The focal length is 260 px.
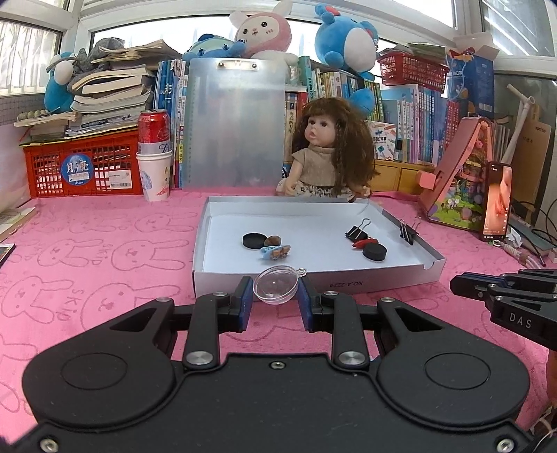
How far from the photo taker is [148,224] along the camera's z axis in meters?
0.387

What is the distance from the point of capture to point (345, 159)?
495mm

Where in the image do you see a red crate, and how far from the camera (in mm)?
[80, 164], 480 mm

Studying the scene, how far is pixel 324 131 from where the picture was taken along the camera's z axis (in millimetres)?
483

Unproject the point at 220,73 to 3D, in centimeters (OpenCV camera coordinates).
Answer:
(-12.9, -33.1, 51.3)

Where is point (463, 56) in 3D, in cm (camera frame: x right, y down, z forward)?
(61.0, -53.4, 55.5)

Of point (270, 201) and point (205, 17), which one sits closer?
point (270, 201)

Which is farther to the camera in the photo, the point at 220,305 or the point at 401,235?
the point at 401,235

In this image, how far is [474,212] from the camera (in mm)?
454

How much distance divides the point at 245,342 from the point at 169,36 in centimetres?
85.8

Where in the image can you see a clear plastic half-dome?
(276, 284)

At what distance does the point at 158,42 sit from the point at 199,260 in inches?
18.48

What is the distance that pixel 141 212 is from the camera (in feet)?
1.432

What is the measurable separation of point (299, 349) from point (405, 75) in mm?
735

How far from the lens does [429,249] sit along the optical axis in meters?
0.317

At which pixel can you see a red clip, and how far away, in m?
(364,242), 0.361 m

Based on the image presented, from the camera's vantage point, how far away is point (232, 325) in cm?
9.7

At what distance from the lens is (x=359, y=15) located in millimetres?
614

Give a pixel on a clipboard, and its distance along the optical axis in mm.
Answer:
[237, 122], 553 mm

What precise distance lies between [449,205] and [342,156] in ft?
0.858

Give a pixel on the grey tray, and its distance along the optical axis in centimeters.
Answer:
(348, 284), 25.8 centimeters

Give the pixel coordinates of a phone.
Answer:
(498, 202)

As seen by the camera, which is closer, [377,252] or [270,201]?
[377,252]
